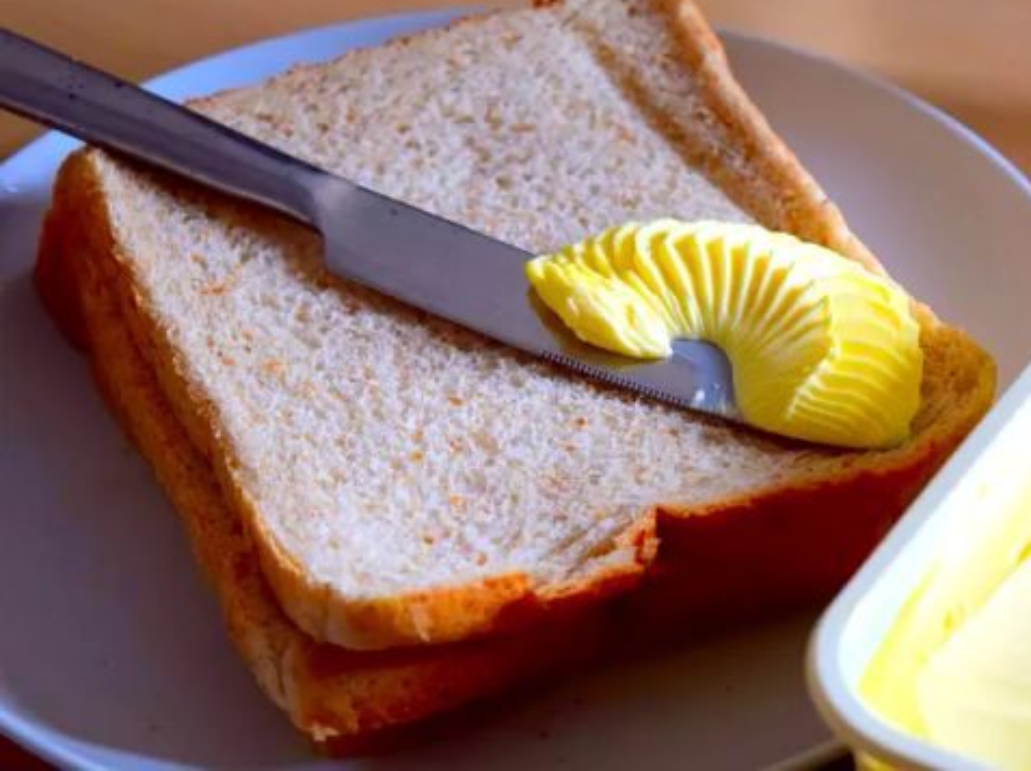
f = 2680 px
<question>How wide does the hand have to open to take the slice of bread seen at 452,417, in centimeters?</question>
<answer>12.0 cm</answer>
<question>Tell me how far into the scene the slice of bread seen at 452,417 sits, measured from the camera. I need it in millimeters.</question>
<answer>356 mm</answer>
